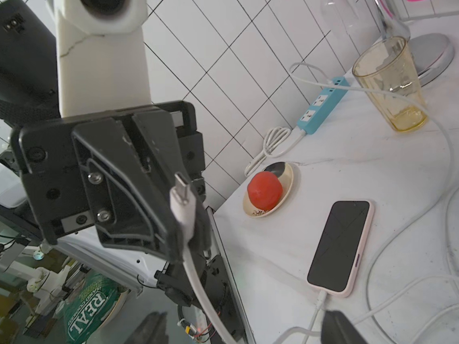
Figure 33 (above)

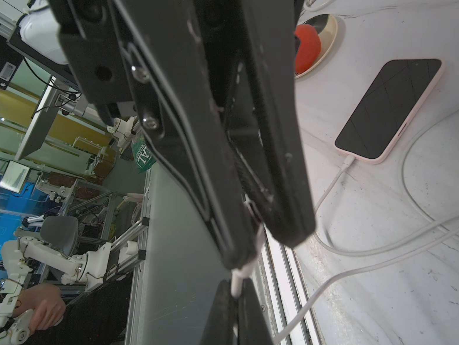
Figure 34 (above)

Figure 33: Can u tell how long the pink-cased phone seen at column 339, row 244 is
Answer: roughly 14.9 cm
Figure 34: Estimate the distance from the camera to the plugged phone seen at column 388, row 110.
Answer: roughly 28.4 cm
